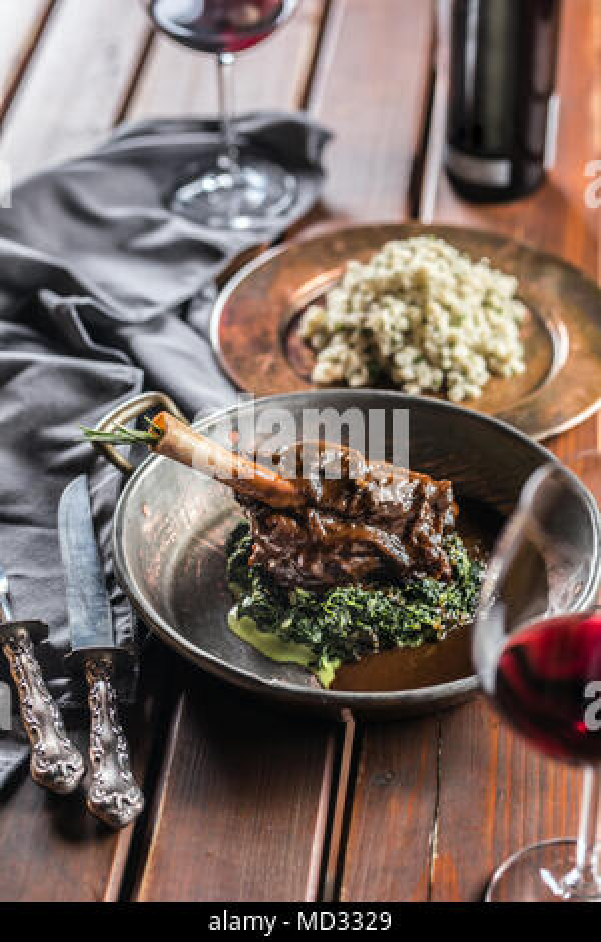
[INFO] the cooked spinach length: 13.9 centimeters.
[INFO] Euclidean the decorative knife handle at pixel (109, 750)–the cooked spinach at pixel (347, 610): 15.6 centimeters.
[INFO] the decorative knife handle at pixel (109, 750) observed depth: 101.5 centimeters.
